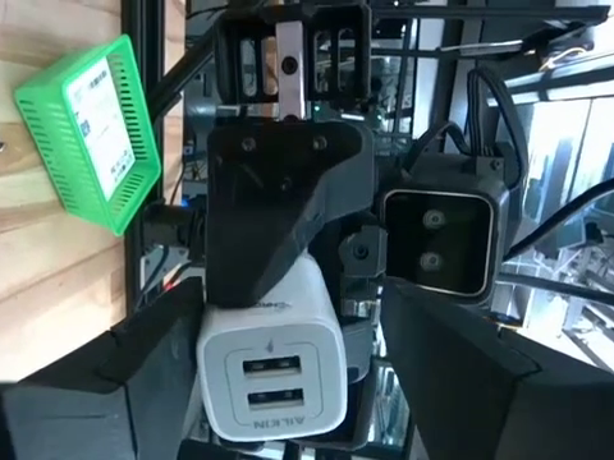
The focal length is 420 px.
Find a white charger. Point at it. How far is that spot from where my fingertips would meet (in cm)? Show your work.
Where the fingertips would meet: pixel (301, 297), depth ~ 10.9 cm
White charger: pixel (270, 344), depth ~ 8.7 cm
Ahead = object depth - fingertip depth = 8.7 - 10.9 = -2.2 cm
Right of the fingertips ~ -0.9 cm
Down from the fingertips ~ 0.6 cm
Distance = sqrt(ahead**2 + right**2 + down**2) = sqrt((-2.2)**2 + (-0.9)**2 + 0.6**2) = 2.5 cm
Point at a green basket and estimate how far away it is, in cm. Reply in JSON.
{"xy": [82, 106], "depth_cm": 35.0}
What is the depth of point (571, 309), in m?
3.08
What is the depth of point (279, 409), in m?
0.09
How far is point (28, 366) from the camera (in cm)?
37.1
